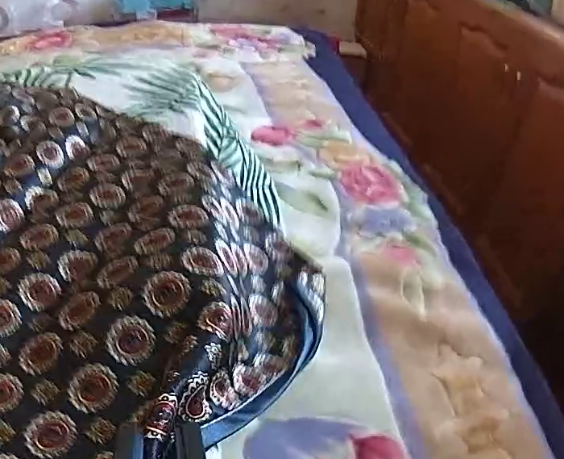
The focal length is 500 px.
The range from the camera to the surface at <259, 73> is 1097 mm.
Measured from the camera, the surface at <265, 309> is 183 mm away.
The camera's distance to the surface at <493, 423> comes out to 447 mm.
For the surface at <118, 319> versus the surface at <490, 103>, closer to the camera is the surface at <118, 319>.
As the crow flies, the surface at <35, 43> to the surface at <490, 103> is 1245 mm.
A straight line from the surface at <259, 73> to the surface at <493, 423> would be 885 mm long.
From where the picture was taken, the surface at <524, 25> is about 1068 mm away.
